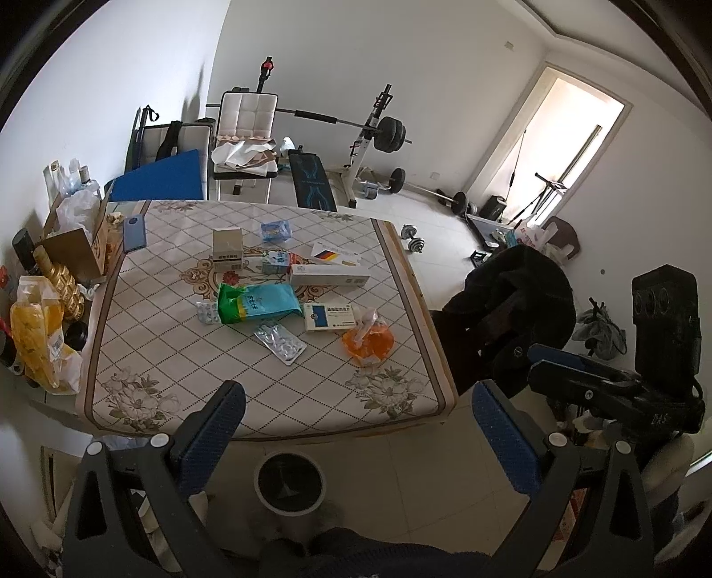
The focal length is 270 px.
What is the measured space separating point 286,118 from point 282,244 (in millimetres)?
1952

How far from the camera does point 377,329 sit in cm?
61.2

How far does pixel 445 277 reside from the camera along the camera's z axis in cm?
215.7

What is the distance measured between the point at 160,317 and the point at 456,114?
3.00m

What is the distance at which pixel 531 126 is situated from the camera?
235.6cm

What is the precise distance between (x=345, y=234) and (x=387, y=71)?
208.7 cm

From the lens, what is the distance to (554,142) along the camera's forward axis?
8.272 ft

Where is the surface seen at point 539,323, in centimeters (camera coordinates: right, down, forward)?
(71.8, 8.5, 93.3)

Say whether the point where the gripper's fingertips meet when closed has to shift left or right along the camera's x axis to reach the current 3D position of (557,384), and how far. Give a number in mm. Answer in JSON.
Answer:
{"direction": "right", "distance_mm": 108}

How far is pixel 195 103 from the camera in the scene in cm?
139.1

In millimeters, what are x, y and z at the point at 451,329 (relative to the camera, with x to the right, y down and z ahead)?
(442, 135, 1276)

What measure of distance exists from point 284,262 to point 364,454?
3.184ft

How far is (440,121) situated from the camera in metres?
2.29

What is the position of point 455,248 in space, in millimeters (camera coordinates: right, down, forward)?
(922, -519, 2511)

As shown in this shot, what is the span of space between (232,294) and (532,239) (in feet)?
7.40

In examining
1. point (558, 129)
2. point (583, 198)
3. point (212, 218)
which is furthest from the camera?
point (558, 129)

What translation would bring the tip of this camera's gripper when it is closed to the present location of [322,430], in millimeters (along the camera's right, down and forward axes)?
(-75, 218, 364)

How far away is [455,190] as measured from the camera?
10.003 ft

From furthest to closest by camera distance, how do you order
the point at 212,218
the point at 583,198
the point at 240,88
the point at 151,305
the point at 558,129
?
the point at 558,129, the point at 583,198, the point at 240,88, the point at 212,218, the point at 151,305

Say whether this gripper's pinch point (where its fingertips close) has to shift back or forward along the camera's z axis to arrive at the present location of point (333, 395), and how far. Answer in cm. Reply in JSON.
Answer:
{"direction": "forward", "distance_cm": 40.7}

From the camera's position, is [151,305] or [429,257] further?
[429,257]

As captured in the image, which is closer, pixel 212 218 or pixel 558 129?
pixel 212 218

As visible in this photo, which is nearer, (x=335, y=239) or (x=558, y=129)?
(x=335, y=239)

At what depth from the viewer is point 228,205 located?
2.466 ft

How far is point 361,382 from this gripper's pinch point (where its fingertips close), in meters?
0.47

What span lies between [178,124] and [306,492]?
160.6 centimetres

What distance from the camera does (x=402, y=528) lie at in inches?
37.55
